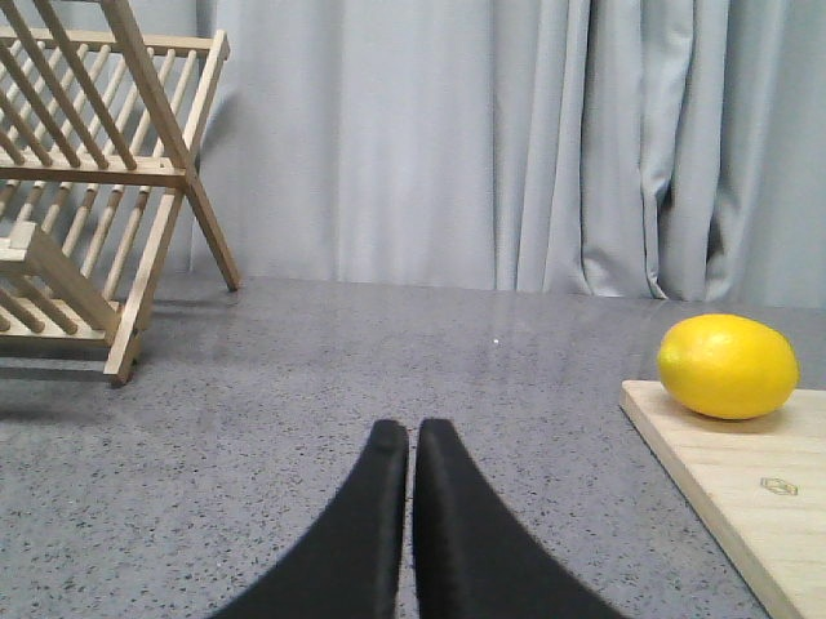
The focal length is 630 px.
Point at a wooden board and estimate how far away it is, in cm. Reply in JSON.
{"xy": [753, 476], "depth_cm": 33.4}
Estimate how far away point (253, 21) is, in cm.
70.4
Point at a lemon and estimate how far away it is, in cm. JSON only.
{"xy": [727, 366], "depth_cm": 36.4}
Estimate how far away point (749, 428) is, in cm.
38.8
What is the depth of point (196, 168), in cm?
74.8
